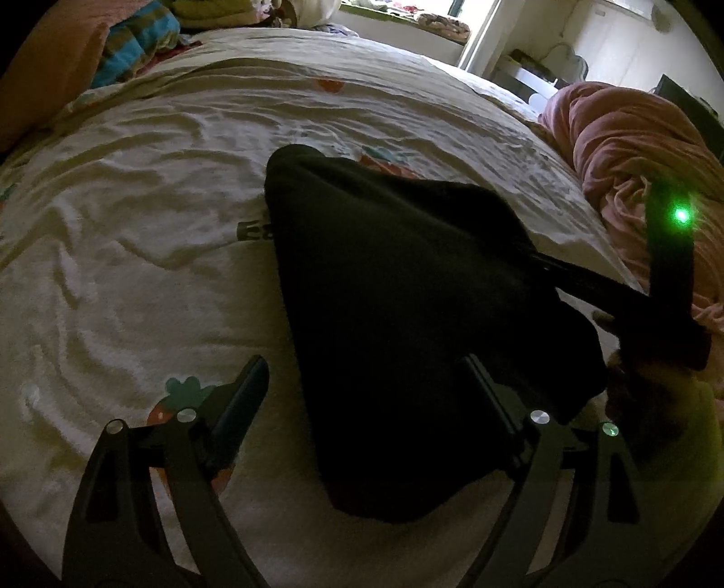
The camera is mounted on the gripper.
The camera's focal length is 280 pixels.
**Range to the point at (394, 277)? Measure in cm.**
14.6 centimetres.

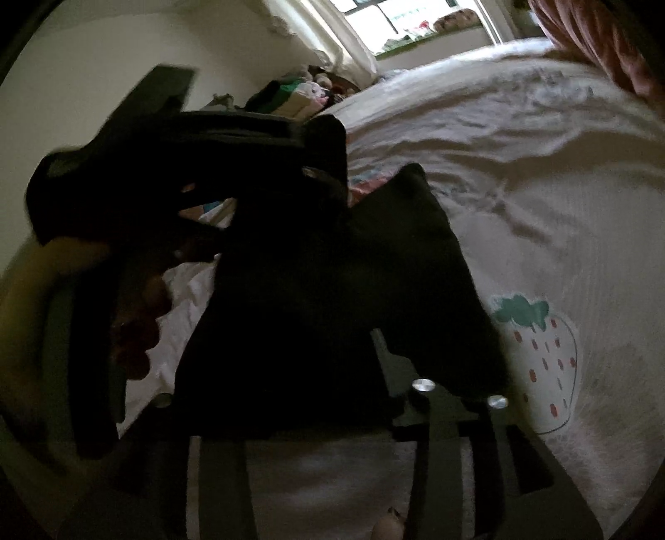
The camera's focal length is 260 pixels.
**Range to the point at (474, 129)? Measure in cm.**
25.4 centimetres.

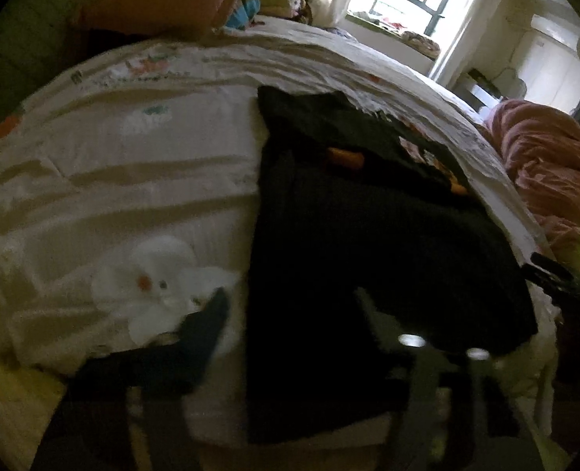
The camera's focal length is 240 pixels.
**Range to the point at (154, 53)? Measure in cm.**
35.8 centimetres.

